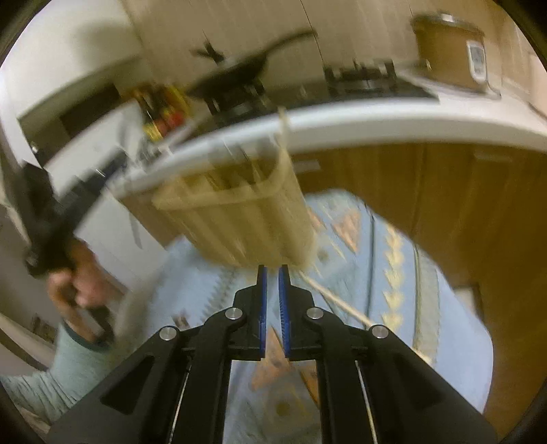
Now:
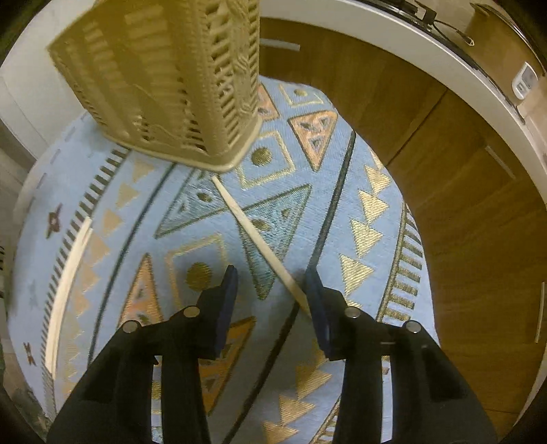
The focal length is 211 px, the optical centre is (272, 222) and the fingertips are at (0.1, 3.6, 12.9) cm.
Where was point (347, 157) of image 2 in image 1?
[372, 237]
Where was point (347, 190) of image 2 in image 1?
[377, 254]
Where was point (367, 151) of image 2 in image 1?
[383, 227]
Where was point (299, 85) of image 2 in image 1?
[329, 192]
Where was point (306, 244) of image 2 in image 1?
[362, 294]
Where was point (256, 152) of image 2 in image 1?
[320, 254]
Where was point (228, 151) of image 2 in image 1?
[305, 258]
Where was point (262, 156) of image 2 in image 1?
[324, 255]
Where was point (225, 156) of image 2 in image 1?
[304, 261]
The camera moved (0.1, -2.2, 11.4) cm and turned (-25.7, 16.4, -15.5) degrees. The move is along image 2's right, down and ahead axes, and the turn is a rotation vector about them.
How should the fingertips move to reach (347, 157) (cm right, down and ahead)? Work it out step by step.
In image 1: (372, 237)
Lens distortion: too large to triangulate
Depth ≈ 16.0 cm
Right of the camera ≈ 6.2 cm
Down from the camera ≈ -5.4 cm
Offset = (right, down, depth) − fingertips = (6.2, -5.4, 16.0) − (0.1, 3.6, 12.9) = (6.1, -9.0, 3.1) cm
Would the fingertips close on that exact spot? no
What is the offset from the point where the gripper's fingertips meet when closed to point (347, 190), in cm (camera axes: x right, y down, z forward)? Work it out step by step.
In image 1: (377, 254)
Lens distortion: too large to triangulate
Depth ≈ 15.0 cm
Right of the camera ≈ 5.7 cm
Down from the camera ≈ -2.4 cm
Offset = (right, down, depth) − fingertips = (5.7, -2.4, 15.0) − (0.1, 3.6, 12.9) = (5.6, -6.0, 2.1) cm
Would the fingertips close on that exact spot? no
